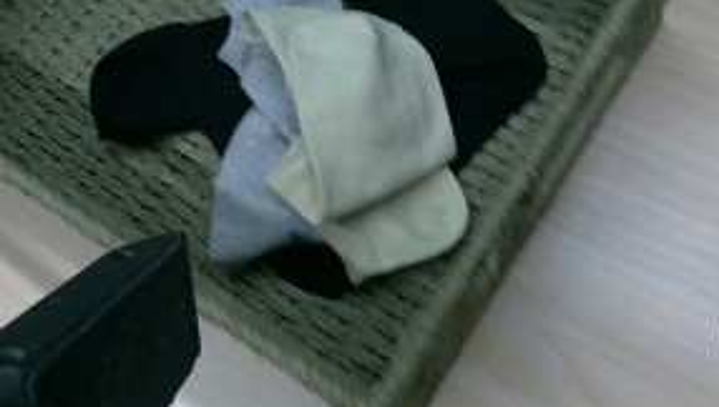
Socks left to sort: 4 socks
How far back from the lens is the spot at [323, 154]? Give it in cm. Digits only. 24.3
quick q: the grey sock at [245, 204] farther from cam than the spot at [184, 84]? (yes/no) No
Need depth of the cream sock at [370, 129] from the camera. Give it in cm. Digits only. 24.9
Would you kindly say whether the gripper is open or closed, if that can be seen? Only one dark part of the gripper is in view, so I can't tell whether it is open or closed.
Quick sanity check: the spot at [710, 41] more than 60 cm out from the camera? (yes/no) No
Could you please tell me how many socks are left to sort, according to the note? 4 socks
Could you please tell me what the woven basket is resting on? The woven basket is on a light wooden surface.
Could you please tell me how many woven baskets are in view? One
